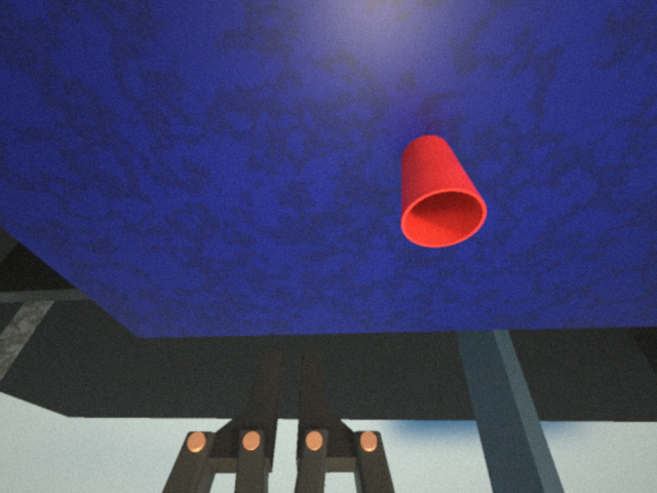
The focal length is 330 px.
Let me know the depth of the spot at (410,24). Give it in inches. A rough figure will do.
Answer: 11 inches
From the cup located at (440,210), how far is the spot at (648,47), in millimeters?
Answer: 220 millimeters
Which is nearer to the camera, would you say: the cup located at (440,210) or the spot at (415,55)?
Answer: the spot at (415,55)
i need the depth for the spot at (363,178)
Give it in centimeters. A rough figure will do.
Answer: 41 centimeters
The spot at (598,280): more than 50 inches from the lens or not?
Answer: no
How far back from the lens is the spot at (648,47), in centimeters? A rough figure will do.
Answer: 29 centimeters
